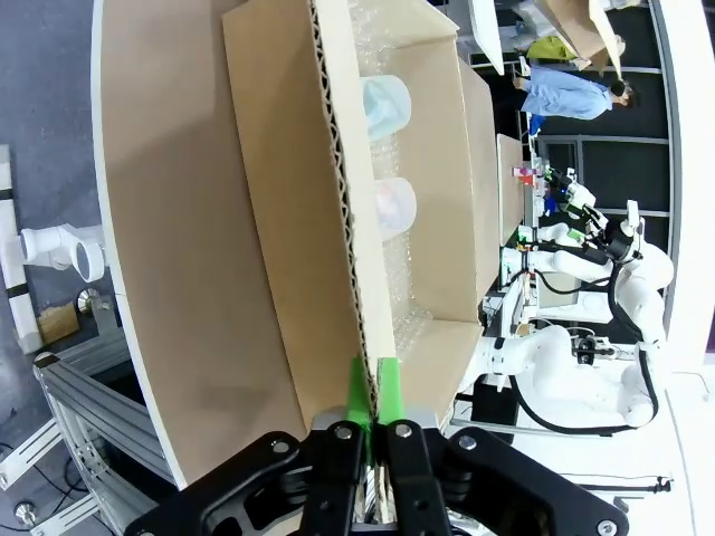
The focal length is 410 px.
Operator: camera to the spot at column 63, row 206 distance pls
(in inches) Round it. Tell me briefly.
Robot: Approximately 37 in.
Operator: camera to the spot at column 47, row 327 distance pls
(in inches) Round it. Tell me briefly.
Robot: Approximately 34 in.
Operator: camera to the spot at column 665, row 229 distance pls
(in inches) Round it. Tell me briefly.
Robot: Approximately 150 in.
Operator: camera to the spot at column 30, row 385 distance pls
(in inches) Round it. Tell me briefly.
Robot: Approximately 32 in.
